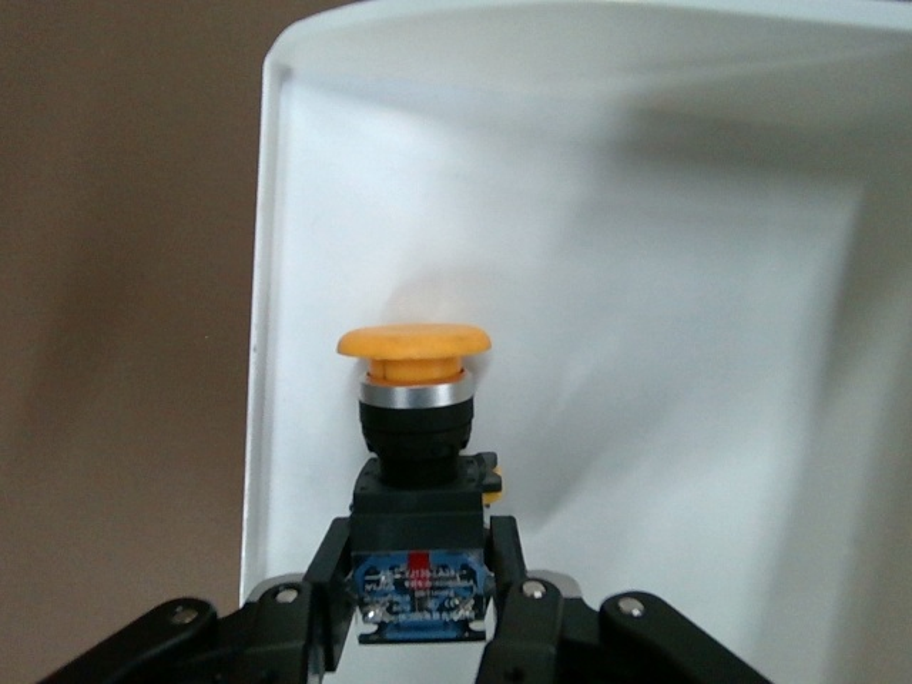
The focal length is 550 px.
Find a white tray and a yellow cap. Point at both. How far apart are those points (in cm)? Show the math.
White tray: at (657, 193), depth ~ 16.8 cm
Yellow cap: at (416, 352), depth ~ 13.3 cm
Offset across the image ~ 8.6 cm
Depth offset = 16.8 - 13.3 = 3.5 cm
Total distance = sqrt(offset across the image**2 + depth offset**2) = sqrt(8.6**2 + 3.5**2) = 9.3 cm
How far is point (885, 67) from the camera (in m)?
0.14
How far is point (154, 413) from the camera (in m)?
0.39
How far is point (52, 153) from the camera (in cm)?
36.2
